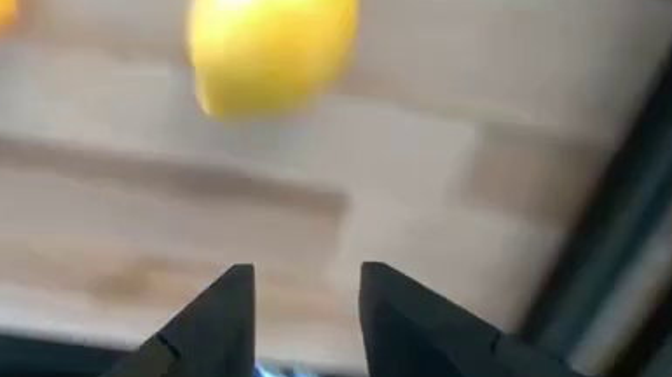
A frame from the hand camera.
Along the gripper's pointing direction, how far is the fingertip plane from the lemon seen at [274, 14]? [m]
0.049 m

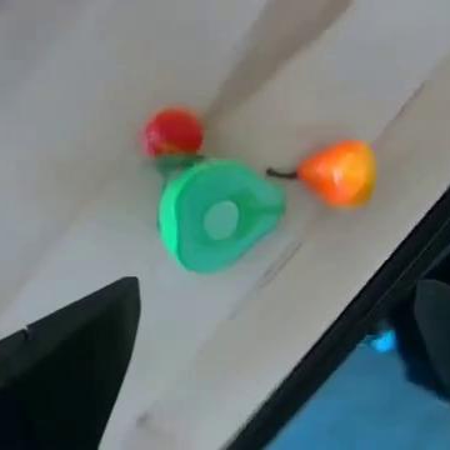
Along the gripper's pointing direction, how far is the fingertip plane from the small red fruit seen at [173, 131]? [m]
0.096 m

